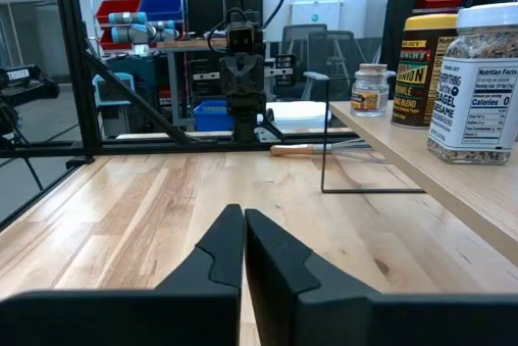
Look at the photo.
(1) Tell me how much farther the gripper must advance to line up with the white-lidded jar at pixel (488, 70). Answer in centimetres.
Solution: It's 13.1 cm.
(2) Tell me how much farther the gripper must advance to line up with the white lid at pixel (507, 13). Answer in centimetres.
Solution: It's 13.0 cm.
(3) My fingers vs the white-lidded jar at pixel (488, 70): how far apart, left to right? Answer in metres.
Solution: It comes to 0.173 m to the right.
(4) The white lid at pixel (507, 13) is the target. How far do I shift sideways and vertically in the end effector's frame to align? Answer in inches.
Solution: Shift 6.8 in to the right and 2.8 in up.
